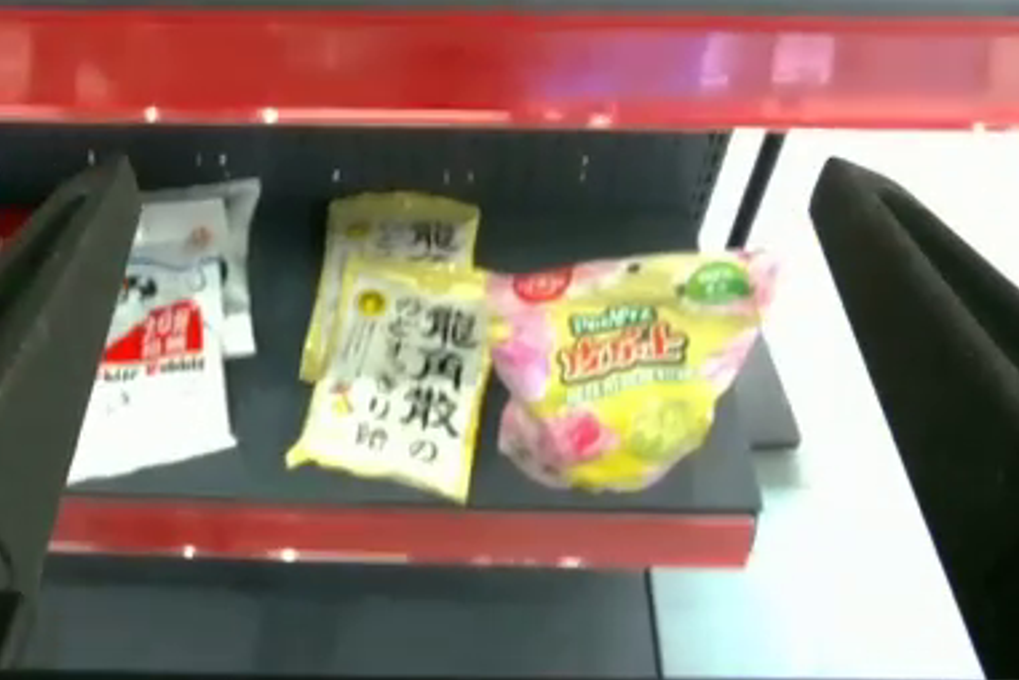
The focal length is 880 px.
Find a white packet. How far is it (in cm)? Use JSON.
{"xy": [167, 368], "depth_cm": 67.4}
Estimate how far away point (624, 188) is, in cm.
80.7
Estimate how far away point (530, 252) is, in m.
0.772
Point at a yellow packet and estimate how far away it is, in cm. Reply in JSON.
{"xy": [405, 368], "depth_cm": 68.3}
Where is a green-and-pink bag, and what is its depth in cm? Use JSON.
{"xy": [637, 368], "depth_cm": 57.2}
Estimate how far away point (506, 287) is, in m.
0.526
